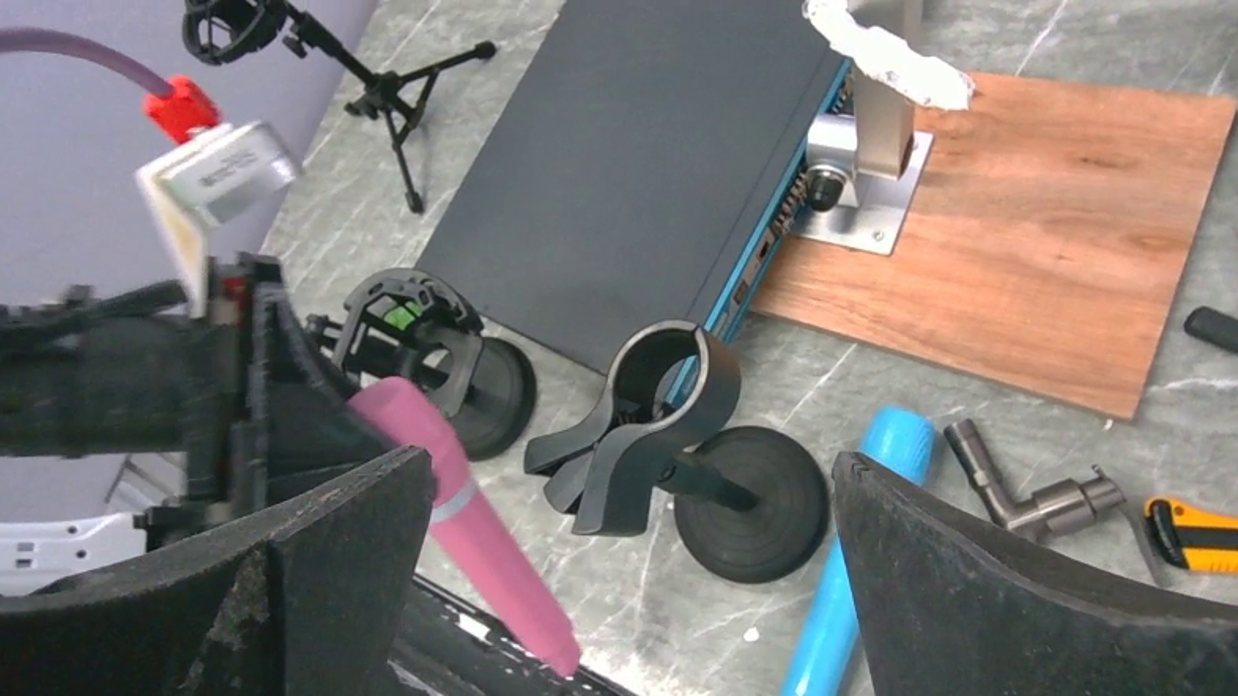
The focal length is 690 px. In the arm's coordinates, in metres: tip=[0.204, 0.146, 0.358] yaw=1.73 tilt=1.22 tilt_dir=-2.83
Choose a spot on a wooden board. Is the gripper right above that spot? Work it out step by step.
Wooden board: at (1019, 292)
Where the gripper would land: (852, 553)
Offset right in the image ≈ 0.123 m
Offset up in the image ≈ 0.163 m
Image right, in the arm's axes = (cos(yaw), sin(yaw)) = (cos(1.73), sin(1.73)) = (-0.159, 0.987)
Image up, in the arm's axes = (-sin(yaw), cos(yaw)) = (-0.987, -0.159)
Move = offset right × image right + offset up × image up = 0.123 × (-0.159, 0.987) + 0.163 × (-0.987, -0.159) = (-0.180, 0.095) m
Target = tip + move = (0.204, 0.146) + (-0.180, 0.095) = (0.024, 0.241) m
Length of the move = √((-0.180)² + 0.095²) = 0.204 m
Lined up (within 0.02 m)? 0.204 ≥ 0.02, so no
